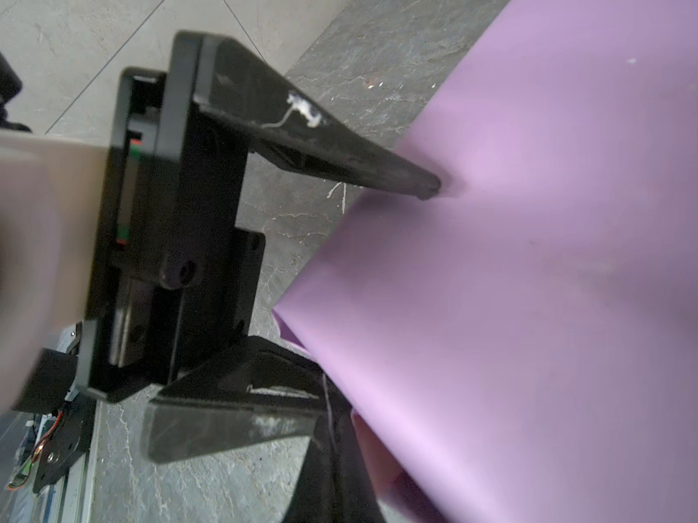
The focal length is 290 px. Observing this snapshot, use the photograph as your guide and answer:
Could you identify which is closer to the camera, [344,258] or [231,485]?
[344,258]

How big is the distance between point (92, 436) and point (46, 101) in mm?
471

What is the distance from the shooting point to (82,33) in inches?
16.58

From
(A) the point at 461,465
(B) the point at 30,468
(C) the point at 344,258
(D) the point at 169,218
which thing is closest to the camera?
(A) the point at 461,465

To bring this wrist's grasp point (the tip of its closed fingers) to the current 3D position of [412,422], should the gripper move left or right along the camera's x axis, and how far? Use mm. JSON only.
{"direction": "right", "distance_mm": 21}

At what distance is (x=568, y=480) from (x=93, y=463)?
1.226ft

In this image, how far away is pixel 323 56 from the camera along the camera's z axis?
0.454 meters

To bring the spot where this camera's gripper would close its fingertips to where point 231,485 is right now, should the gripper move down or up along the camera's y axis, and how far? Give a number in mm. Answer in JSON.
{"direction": "down", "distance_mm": 80}

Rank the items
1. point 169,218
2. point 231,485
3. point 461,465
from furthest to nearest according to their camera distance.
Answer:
point 231,485, point 169,218, point 461,465

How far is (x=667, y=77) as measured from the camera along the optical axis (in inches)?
3.24

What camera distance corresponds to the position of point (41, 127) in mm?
436

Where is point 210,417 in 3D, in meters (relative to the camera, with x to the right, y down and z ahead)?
(-0.043, 0.045, 0.089)

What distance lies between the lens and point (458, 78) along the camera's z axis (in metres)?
0.131

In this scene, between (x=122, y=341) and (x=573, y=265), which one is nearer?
(x=573, y=265)

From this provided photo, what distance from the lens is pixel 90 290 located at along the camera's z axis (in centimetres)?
8.7

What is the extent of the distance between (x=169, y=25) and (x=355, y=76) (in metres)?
0.354

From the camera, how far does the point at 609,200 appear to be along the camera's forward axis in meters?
0.076

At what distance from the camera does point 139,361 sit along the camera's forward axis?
0.104m

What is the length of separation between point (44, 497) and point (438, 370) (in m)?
0.423

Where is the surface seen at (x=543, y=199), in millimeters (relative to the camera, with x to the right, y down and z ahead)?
(54, -16, 85)

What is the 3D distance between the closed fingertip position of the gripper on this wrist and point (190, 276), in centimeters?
6.7

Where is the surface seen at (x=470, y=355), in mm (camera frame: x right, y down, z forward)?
(29, 22, 73)

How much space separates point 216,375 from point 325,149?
8.4cm

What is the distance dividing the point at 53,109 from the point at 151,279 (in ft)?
1.907

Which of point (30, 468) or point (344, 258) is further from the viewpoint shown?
point (30, 468)

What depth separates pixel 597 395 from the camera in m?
0.058

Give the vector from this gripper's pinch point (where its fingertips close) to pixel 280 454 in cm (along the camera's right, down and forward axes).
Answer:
(-3.6, 5.7, 7.9)
